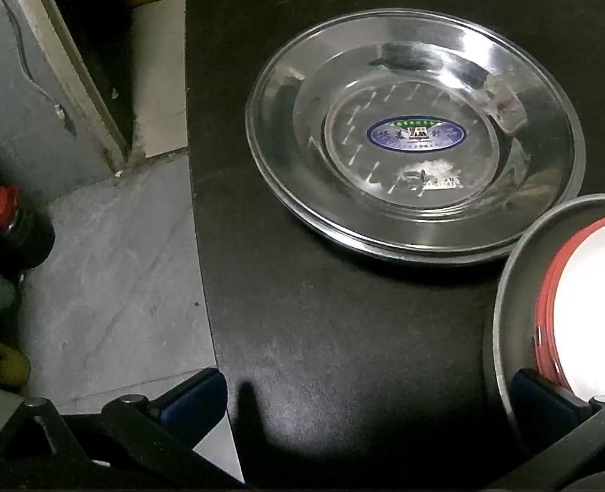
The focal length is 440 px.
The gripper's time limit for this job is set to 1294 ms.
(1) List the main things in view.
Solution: Metal dish, metal bowl, red and white round items, black table, grey floor, gripper fingers
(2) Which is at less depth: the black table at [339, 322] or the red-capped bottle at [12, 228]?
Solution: The black table
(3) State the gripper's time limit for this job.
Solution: The gripper's time limit is 1294 ms.
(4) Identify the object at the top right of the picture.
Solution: It is a shiny, round, shallow metal dish with an oval sticker in its centre.
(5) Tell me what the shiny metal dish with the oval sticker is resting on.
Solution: The shiny metal dish is resting on a black table.
